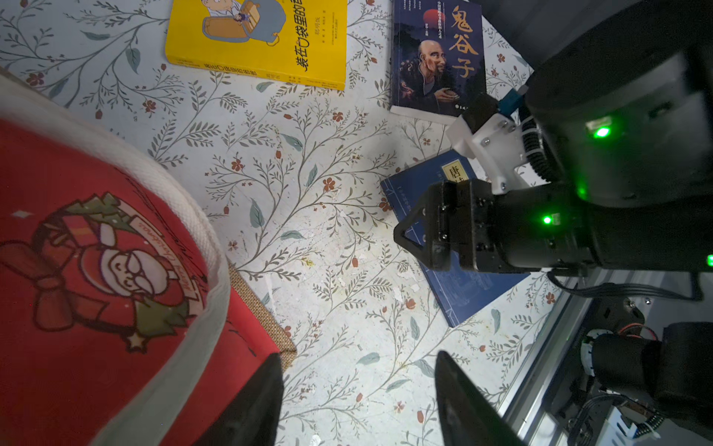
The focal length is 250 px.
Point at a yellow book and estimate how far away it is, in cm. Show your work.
Position in the image: (271, 39)
Edge pixels: (169, 25), (345, 45)
Size in pixels = sqrt((345 - 169)^2 + (45 - 25)^2) = 177 px
Real size: about 21.1 cm
Depth = focal length * real size / size in pixels = 250 * 21.1 / 177 = 29.8 cm
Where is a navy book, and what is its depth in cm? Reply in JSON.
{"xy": [436, 51], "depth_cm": 37.2}
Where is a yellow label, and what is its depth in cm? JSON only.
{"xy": [454, 171], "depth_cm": 33.4}
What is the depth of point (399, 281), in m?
0.30
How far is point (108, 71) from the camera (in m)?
0.28
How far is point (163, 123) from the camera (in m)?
0.28
